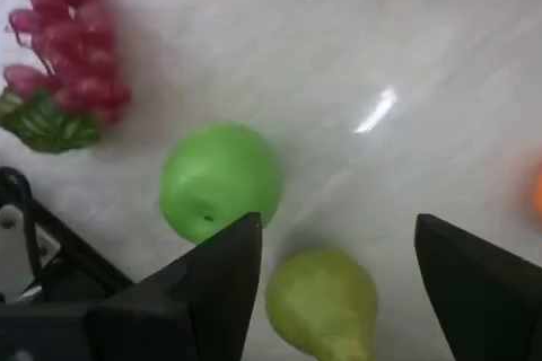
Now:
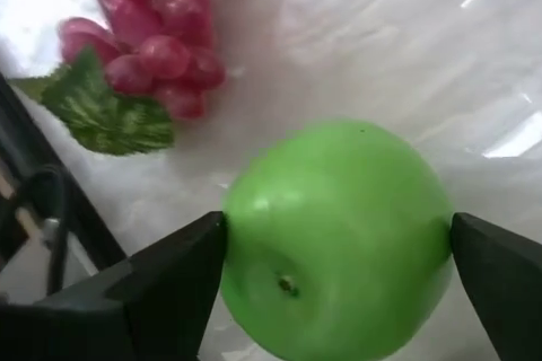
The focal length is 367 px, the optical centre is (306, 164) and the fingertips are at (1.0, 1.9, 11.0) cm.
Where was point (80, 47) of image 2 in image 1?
[31, 87]
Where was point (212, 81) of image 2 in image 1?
[122, 101]
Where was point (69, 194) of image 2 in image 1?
[26, 189]
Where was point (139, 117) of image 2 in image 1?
[76, 127]
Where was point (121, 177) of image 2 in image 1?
[55, 170]
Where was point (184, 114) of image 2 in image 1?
[105, 121]
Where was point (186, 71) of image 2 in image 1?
[110, 96]
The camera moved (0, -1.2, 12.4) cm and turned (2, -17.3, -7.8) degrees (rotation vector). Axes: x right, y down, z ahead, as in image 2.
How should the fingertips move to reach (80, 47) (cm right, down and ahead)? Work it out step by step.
Match in image 1: (31, 87)
Lens distortion: small
Without the rotation = (31, 87) rotated by (-2, 17.3, 7.8) degrees = (186, 87)
Parallax in x = 186 - 80 = 106 px
Pixels from centre = 186 - 306 = -120 px
Depth = (focal length * move right - pixels from centre * move ahead) / parallax = (367 * 0 - (-120) * 12.4) / 106 = (0 - (-1488)) / 106 = 1488 / 106 = 14.0 cm
Right of the camera = (x - centre x) * depth / focal length = (80 - 306) * 14.0 / 367 = -8.6 cm
Down from the camera = (y - centre y) * depth / focal length = (47 - 164) * 14.0 / 367 = -4.5 cm
From the fingertips = (right, down, depth) - fingertips = (-8.6, -4.5, 14.0) - (1.0, 1.9, 11.0) = (-9.6, -6.4, 3.0) cm
Would the fingertips close on that exact spot? no
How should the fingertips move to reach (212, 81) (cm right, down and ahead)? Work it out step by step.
Match in image 1: (122, 101)
Lens distortion: small
Without the rotation = (122, 101) rotated by (-2, 17.3, 7.8) degrees = (254, 104)
Parallax in x = 254 - 212 = 42 px
Pixels from centre = 254 - 306 = -52 px
Depth = (focal length * move right - pixels from centre * move ahead) / parallax = (367 * 0 - (-52) * 12.4) / 42 = (0 - (-644.8)) / 42 = 644.8 / 42 = 15.4 cm
Right of the camera = (x - centre x) * depth / focal length = (212 - 306) * 15.4 / 367 = -3.9 cm
Down from the camera = (y - centre y) * depth / focal length = (81 - 164) * 15.4 / 367 = -3.5 cm
From the fingertips = (right, down, depth) - fingertips = (-3.9, -3.5, 15.4) - (1.0, 1.9, 11.0) = (-4.9, -5.4, 4.4) cm
Would the fingertips close on that exact spot? no
